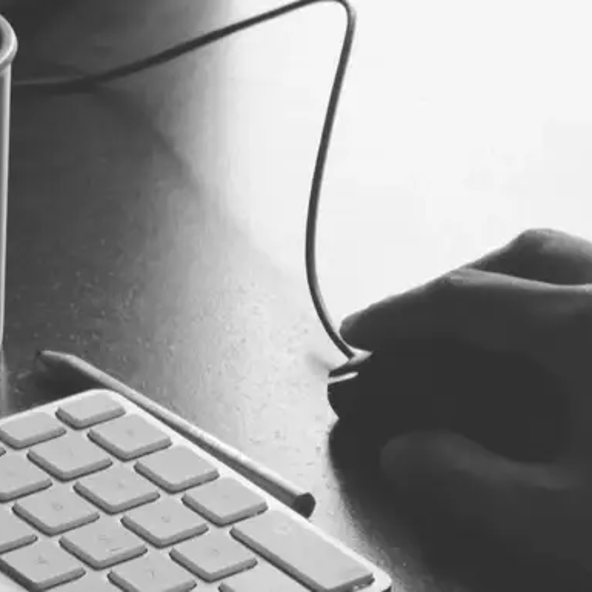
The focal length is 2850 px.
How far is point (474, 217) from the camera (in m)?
0.89
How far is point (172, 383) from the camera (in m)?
0.78
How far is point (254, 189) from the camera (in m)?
0.89
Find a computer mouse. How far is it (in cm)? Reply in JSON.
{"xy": [452, 397], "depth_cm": 73.3}
